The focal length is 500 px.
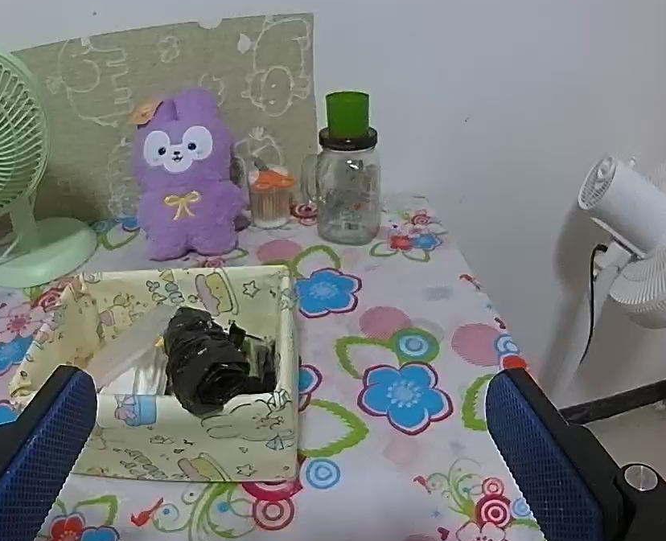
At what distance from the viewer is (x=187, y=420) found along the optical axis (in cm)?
28.8

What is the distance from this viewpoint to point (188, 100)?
61.8cm

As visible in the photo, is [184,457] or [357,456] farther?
[357,456]

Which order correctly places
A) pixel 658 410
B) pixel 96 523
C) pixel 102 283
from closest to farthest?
pixel 96 523 → pixel 102 283 → pixel 658 410

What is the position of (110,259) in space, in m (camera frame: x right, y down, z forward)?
(-0.297, -0.012, 0.617)

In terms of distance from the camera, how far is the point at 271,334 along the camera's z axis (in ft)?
1.440

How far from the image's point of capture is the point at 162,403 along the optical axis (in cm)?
28.4

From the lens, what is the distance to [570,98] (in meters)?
0.712

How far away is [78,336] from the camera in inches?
15.19

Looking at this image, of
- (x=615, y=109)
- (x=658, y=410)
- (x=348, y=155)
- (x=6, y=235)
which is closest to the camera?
(x=348, y=155)

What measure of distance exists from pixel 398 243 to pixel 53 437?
1.871ft

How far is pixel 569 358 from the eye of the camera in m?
0.821

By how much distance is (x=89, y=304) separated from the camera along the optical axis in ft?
1.334

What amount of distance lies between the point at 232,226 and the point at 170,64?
0.245 metres

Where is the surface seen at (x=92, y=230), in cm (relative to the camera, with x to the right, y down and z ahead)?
(-34.8, -5.5, 65.7)

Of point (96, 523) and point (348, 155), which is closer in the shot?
point (96, 523)

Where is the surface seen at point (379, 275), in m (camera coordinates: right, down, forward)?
(0.054, 0.006, 0.575)

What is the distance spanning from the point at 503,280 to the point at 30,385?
0.791m

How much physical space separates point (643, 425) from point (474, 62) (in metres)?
1.156

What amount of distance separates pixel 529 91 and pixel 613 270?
31.1cm

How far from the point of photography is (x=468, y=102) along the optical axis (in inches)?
27.52

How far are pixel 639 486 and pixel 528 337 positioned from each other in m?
0.976

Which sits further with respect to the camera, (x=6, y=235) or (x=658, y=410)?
(x=658, y=410)
